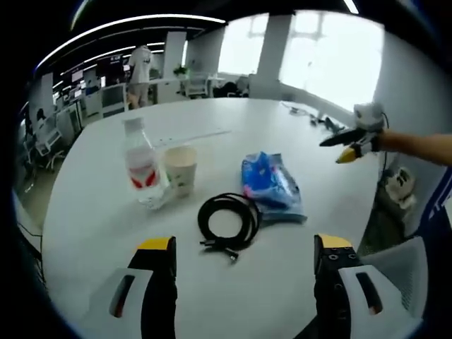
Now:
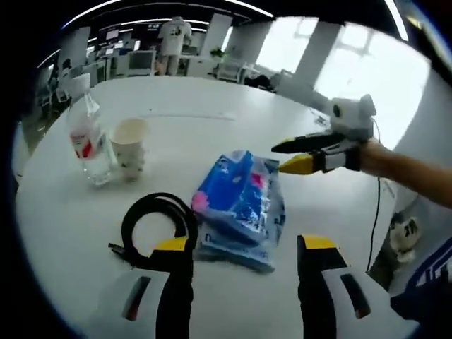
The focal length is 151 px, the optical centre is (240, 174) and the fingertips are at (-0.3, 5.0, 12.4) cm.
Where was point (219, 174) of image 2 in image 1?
[248, 172]
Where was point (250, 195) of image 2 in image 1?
[275, 179]
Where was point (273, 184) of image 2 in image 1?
[283, 170]
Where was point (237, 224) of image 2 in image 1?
[277, 196]
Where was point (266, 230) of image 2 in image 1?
[293, 197]
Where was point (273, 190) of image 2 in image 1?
[284, 173]
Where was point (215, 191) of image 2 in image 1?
[253, 182]
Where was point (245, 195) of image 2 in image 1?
[274, 179]
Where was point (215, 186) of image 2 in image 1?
[250, 180]
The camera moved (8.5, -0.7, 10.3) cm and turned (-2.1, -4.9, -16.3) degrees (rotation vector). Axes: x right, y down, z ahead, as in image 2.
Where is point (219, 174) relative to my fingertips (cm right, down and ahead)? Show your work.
Match in image 1: (248, 172)
Lens distortion: small
With the camera's turn undone = (248, 172) rotated by (2.1, 4.9, 16.3) degrees = (262, 171)
Parallax in x = 262 − 219 = 43 px
Pixels from centre = 262 − 240 = 22 px
Depth = (focal length × move right − pixels from centre × move ahead) ÷ parallax = (151 × 8.5 − 22 × 10.3) ÷ 43 = (1283.5 − 226.6) ÷ 43 = 1056.9 ÷ 43 = 24.6 cm
Right of the camera = (x − centre x) × depth ÷ focal length = (219 − 240) × 24.6 ÷ 151 = -3.4 cm
Down from the camera = (y − centre y) × depth ÷ focal length = (174 − 174) × 24.6 ÷ 151 = 0.0 cm
Offset = (right, down, depth) − fingertips = (-3.4, 0.0, 24.6) − (-0.3, 5.0, 12.4) = (-3.1, -5.0, 12.2) cm
Between the fingers? no
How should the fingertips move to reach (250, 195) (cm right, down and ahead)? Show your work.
Match in image 1: (275, 179)
Lens distortion: small
With the camera's turn undone = (275, 179) rotated by (2.1, 4.9, 16.3) degrees = (287, 185)
Parallax in x = 287 − 250 = 37 px
Pixels from centre = 287 − 240 = 47 px
Depth = (focal length × move right − pixels from centre × move ahead) ÷ parallax = (151 × 8.5 − 47 × 10.3) ÷ 37 = (1283.5 − 484.1) ÷ 37 = 799.4 ÷ 37 = 21.6 cm
Right of the camera ≈ 1.4 cm
Down from the camera ≈ 3.2 cm
Offset = (right, down, depth) − fingertips = (1.4, 3.2, 21.6) − (-0.3, 5.0, 12.4) = (1.7, -1.8, 9.2) cm
Between the fingers? no
